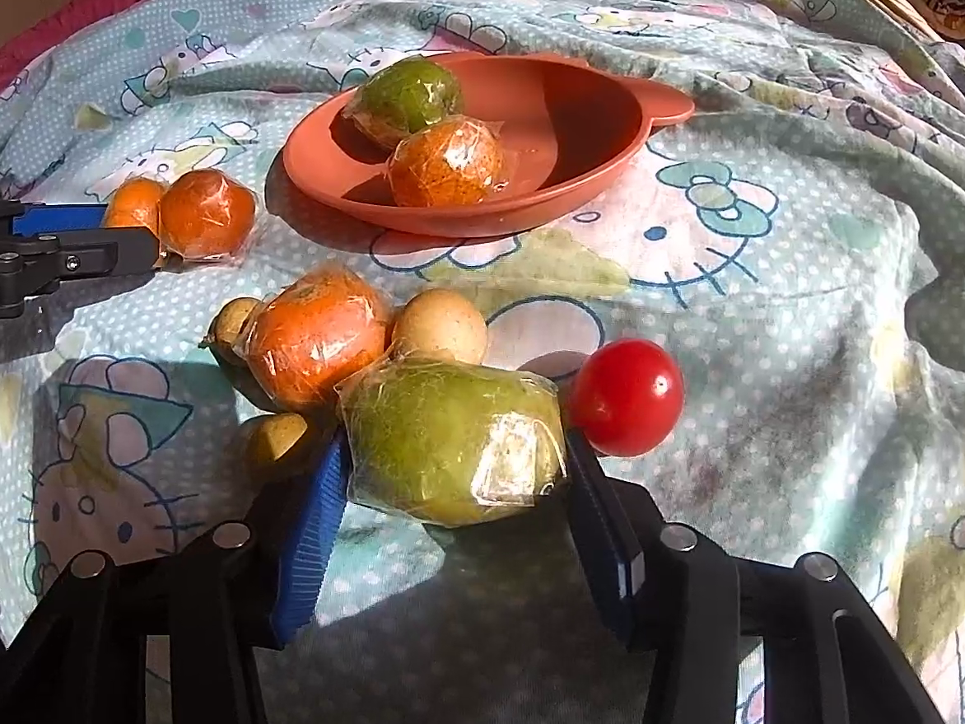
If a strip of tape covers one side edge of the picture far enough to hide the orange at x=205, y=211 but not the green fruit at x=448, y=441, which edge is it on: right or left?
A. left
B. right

A.

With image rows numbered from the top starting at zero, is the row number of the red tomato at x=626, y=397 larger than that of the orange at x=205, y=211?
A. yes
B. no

A.

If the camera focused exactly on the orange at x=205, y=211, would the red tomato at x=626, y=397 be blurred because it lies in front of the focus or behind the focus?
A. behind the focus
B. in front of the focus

B.

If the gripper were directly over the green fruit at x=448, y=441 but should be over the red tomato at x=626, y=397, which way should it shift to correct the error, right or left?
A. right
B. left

A.

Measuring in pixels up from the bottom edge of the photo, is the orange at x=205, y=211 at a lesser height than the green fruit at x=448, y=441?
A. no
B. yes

A.

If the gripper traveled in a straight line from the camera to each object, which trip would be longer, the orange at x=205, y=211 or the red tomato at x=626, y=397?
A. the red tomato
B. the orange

B.

